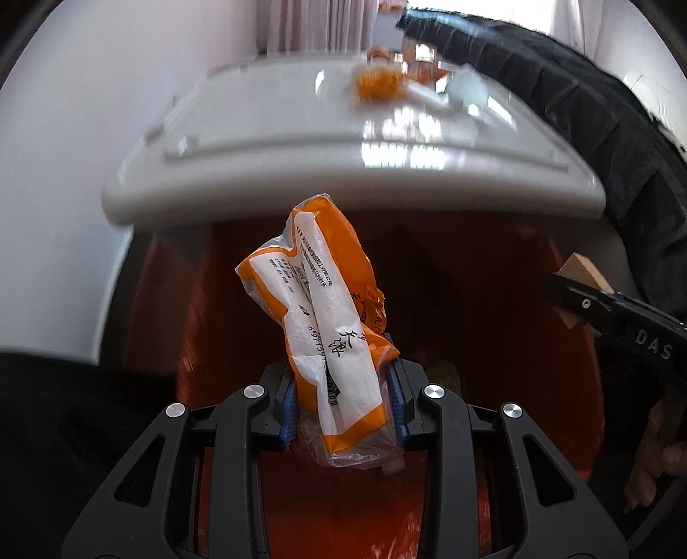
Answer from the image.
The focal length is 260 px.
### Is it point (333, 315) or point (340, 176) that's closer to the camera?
Point (333, 315)

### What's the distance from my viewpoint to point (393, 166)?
187 millimeters

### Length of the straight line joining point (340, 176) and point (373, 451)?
170 millimeters

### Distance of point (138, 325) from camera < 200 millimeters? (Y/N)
N

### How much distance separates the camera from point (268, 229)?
226 millimeters

